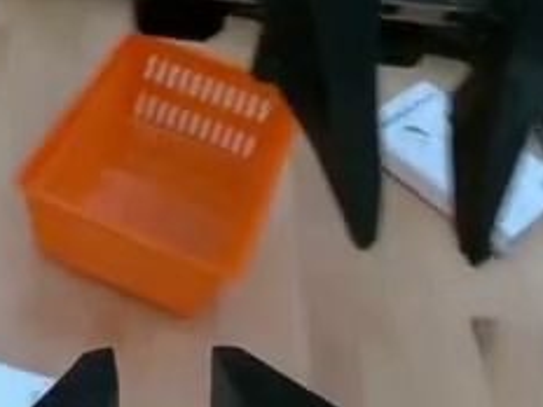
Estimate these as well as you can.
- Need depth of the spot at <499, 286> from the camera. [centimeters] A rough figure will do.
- 47 cm.
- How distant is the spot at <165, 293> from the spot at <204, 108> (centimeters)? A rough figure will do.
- 13 cm.
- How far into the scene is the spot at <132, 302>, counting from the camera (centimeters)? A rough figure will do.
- 37 cm.
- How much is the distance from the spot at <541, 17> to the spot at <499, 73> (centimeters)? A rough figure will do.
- 2 cm.
